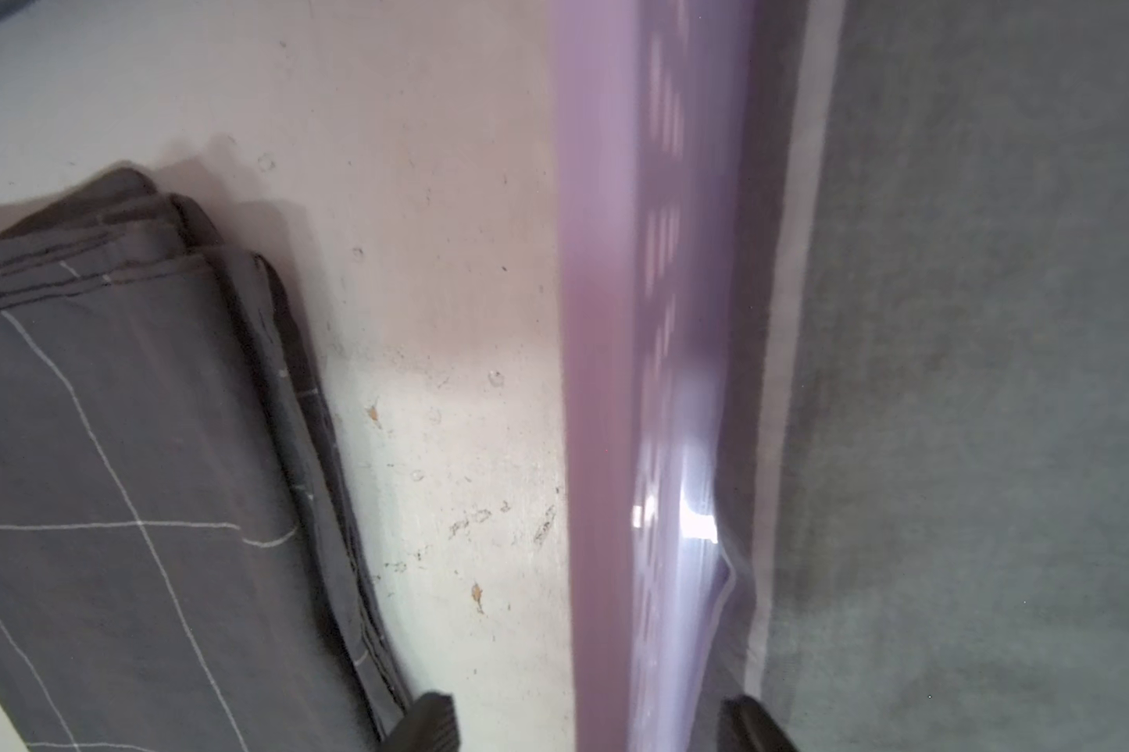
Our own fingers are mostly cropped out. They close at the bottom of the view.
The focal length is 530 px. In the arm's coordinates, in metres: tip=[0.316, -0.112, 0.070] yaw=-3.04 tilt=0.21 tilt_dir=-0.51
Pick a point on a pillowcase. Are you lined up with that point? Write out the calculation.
Pillowcase: at (1050, 455)
Where the gripper would land: (617, 543)
Error right in the picture: about 0.077 m
Error up in the picture: about 0.046 m
Picture right, in the arm's axes = (cos(yaw), sin(yaw)) = (cos(-3.04), sin(-3.04)) = (-0.995, -0.101)
Picture up, in the arm's axes = (-sin(yaw), cos(yaw)) = (0.101, -0.995)
Move = error right * picture right + error up * picture up = 0.077 * (-0.995, -0.101) + 0.046 * (0.101, -0.995) = (-0.072, -0.054) m
New position = tip + move = (0.316, -0.112) + (-0.072, -0.054) = (0.244, -0.166) m
Distance to move = sqrt((-0.072)^2 + (-0.054)^2) = 0.090 m
Lined up (within 0.02 m)? 0.090 >= 0.02, so no
